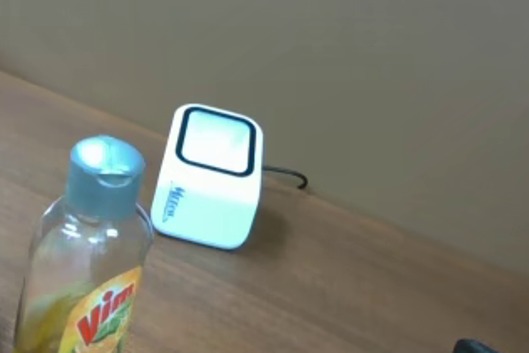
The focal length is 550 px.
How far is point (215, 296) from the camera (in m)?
0.421
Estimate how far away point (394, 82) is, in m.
0.563
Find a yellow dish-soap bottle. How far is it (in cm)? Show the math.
Location: (94, 233)
Endpoints: (25, 284), (131, 310)
Size in pixels = sqrt((131 - 25)^2 + (310 - 284)^2) = 109 px
True size ≈ 4.8 cm
Depth = focal length * true size / size in pixels = 550 * 4.8 / 109 = 24.2 cm
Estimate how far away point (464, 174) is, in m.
0.564
